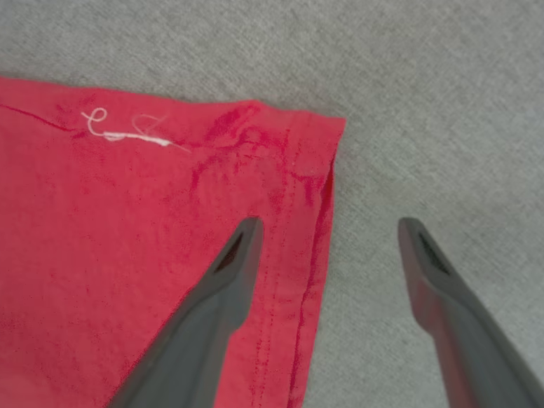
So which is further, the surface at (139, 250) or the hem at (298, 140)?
The surface at (139, 250)

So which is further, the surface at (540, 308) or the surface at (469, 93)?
The surface at (540, 308)

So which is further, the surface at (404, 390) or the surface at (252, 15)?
The surface at (404, 390)

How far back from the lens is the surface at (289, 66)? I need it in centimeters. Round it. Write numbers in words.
Fourteen centimetres

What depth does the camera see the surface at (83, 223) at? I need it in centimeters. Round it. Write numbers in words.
Sixteen centimetres

